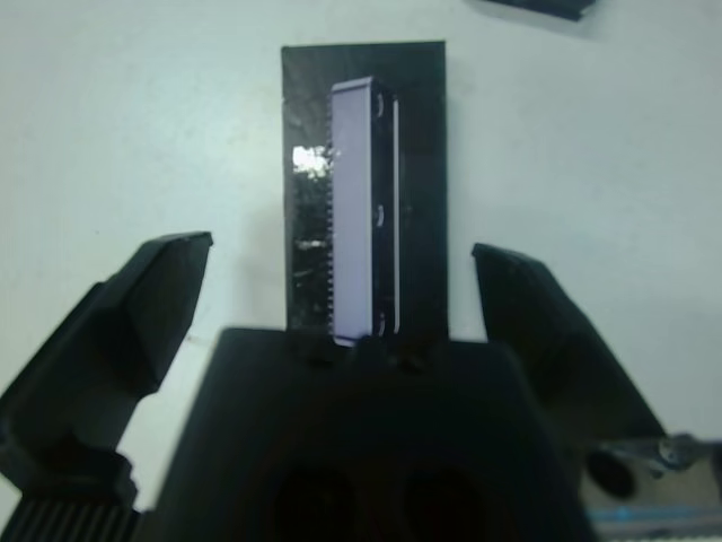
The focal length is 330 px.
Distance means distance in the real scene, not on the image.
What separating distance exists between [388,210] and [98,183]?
127 mm

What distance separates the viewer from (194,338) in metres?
0.144

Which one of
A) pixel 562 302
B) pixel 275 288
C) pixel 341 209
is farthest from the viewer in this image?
pixel 275 288

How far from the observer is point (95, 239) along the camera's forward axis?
145 mm

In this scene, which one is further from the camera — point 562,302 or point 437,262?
point 437,262

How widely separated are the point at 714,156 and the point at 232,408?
197 millimetres

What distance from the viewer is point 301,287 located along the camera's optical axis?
0.115 m

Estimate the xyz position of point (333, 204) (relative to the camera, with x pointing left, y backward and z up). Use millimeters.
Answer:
(4, -114, 23)

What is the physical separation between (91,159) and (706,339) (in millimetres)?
271

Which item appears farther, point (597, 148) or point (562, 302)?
point (597, 148)

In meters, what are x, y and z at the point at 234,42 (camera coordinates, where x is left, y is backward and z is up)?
(0.046, -0.137, 0.096)

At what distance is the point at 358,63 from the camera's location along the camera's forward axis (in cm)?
11.4

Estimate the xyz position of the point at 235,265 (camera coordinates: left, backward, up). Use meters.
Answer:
(0.047, -0.142, 0.003)

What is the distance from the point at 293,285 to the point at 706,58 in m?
0.191

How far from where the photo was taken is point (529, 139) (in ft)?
0.438

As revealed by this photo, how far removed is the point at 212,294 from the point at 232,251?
2.1 centimetres

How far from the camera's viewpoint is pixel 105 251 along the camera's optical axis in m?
0.145

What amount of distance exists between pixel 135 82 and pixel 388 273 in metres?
0.135

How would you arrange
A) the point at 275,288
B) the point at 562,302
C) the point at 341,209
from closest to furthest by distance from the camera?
the point at 562,302
the point at 341,209
the point at 275,288

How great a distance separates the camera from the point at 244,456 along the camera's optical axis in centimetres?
4.1

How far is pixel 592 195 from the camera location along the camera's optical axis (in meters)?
0.133

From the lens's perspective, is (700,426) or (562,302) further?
(700,426)

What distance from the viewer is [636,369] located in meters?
0.135
